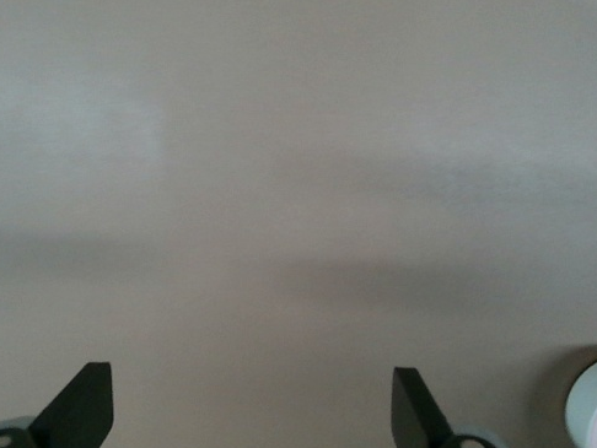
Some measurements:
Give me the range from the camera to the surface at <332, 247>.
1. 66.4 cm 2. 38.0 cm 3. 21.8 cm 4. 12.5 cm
2. 38.0 cm
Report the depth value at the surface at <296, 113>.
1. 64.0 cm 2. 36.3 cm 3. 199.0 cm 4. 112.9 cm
2. 36.3 cm
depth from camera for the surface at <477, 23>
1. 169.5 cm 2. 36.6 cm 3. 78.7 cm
2. 36.6 cm
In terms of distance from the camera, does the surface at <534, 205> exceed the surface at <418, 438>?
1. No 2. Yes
2. Yes
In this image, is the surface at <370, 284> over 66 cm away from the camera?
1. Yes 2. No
2. No
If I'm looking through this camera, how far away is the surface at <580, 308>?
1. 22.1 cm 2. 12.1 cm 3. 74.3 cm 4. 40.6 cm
4. 40.6 cm
